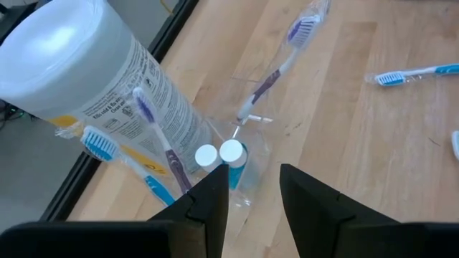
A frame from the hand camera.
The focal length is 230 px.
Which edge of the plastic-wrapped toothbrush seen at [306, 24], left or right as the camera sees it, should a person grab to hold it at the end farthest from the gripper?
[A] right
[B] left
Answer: A
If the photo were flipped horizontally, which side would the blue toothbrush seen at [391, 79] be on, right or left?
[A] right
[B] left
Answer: B
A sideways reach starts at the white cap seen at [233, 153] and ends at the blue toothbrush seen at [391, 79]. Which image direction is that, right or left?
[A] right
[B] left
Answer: A
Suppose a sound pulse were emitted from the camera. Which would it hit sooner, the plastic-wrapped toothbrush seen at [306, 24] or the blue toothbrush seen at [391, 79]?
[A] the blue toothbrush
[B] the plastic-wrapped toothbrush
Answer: B
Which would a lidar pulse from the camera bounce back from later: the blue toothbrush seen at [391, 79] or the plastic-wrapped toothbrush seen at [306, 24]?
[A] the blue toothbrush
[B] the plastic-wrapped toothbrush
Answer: A
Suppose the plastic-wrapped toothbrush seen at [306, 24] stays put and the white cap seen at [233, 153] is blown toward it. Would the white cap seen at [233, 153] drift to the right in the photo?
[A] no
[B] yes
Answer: B
